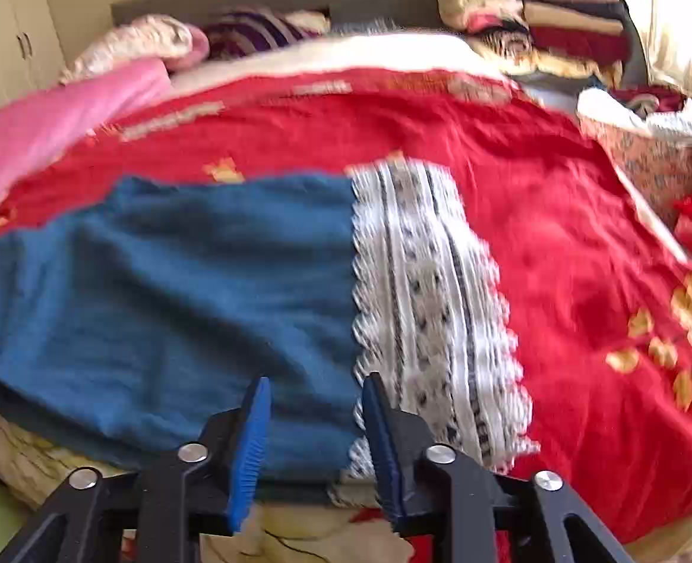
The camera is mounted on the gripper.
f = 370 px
Of the spot at [375, 29] and the spot at [237, 38], is the latter farther from the camera? Answer yes or no.
No.
Estimate the true distance between the spot at [375, 29] and the spot at [237, 38].
Around 28.5 inches, point to point.
the spot at [51, 324] further from lens than the spot at [331, 82]
Answer yes or no.
No.
How far is the spot at [51, 324] located from the spot at [554, 254]?
It's about 13.4 inches.
In terms of depth, which comes first from the camera: the spot at [204, 355] or the spot at [117, 124]?
The nearer one is the spot at [204, 355].
Along the viewing direction, how far away is the spot at [554, 254]?
8.1 inches, roughly.
